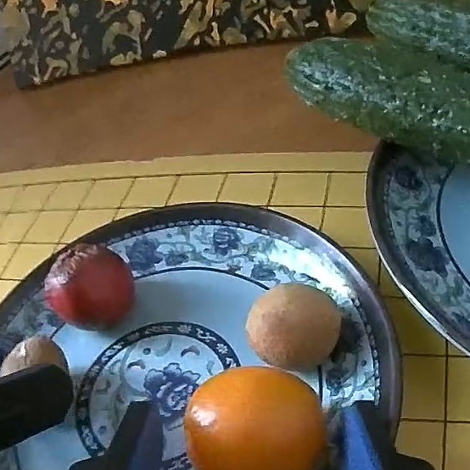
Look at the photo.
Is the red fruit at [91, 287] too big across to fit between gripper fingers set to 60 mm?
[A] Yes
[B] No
B
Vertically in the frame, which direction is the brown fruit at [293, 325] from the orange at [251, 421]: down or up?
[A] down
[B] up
B
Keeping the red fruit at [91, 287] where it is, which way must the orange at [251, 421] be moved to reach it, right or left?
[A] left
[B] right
A
